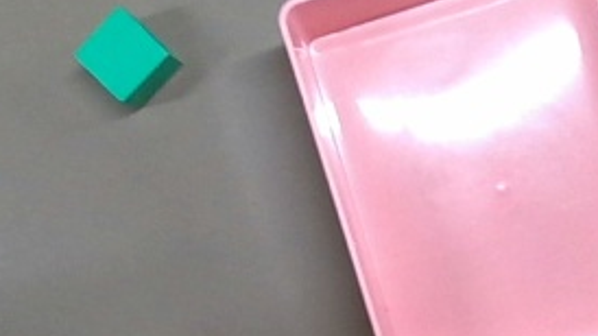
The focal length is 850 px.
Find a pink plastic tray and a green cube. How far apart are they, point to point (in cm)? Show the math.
Pink plastic tray: at (500, 103), depth ≈ 63.5 cm
Green cube: at (134, 64), depth ≈ 59.7 cm
Gap in the image plane ≈ 26.8 cm
Depth gap = 63.5 - 59.7 = 3.8 cm
Straight-line distance = √(gap in the image plane² + depth gap²) = √(26.8² + 3.8²) = 27.1 cm
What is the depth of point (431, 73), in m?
0.635
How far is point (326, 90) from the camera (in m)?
0.639
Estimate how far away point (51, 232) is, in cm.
66.3
